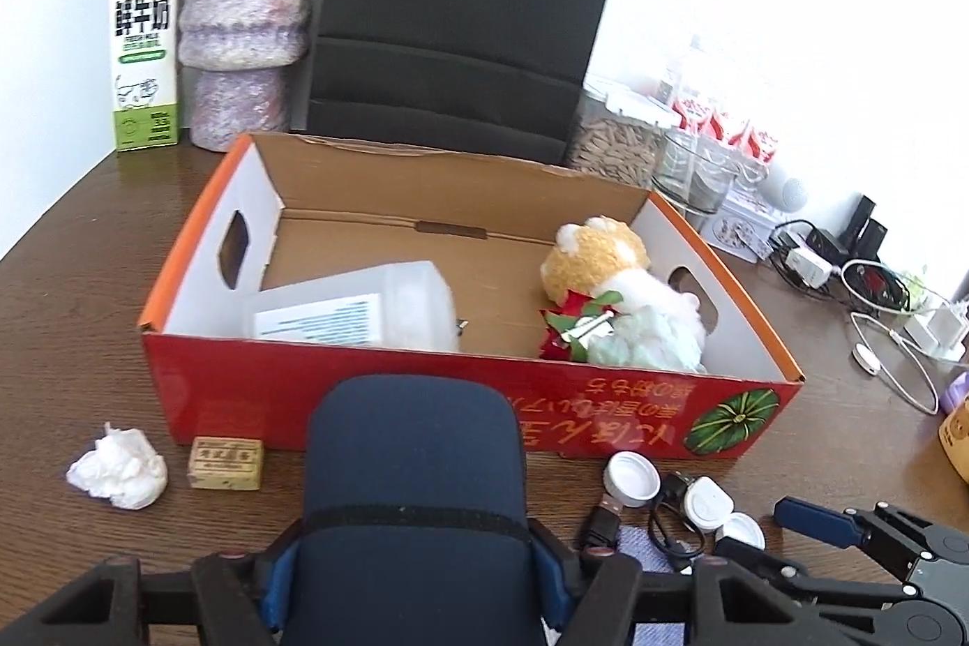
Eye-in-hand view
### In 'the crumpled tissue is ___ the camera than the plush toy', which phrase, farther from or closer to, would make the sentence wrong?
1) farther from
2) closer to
1)

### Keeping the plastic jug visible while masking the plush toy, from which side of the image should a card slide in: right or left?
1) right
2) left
1)

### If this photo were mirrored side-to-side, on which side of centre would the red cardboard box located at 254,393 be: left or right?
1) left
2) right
2)

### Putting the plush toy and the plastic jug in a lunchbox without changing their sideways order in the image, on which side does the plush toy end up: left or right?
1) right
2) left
1)

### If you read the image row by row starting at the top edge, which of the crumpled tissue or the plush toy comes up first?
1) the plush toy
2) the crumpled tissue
1)

